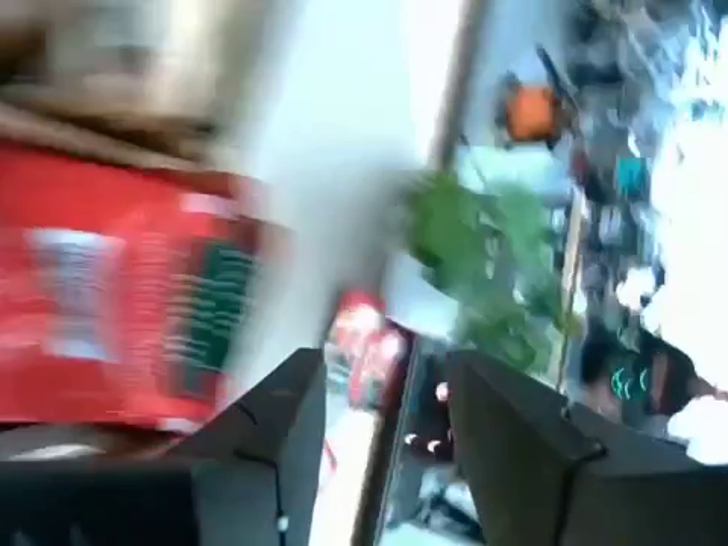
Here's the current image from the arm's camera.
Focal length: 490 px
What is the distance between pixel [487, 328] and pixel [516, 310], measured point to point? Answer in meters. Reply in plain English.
I get 0.033m.

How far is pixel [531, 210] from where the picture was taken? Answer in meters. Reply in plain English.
About 0.350m from the camera.

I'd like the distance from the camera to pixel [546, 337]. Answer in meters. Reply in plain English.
Roughly 0.355m.

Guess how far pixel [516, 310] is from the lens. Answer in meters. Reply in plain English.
About 0.355m.

